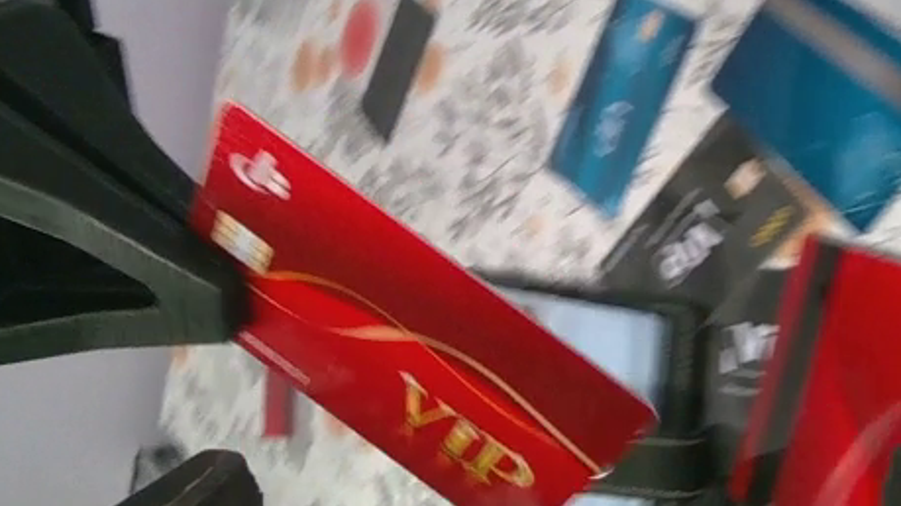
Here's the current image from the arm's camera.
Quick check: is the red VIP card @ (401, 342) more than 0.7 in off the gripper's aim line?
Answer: yes
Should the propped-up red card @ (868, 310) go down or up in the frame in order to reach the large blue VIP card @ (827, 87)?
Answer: up
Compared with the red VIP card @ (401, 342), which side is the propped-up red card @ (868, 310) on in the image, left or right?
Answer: right
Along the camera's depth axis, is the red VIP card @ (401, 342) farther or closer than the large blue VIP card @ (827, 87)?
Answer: closer
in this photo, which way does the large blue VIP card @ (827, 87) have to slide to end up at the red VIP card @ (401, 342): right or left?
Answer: left
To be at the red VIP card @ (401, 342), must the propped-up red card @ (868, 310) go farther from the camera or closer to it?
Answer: closer
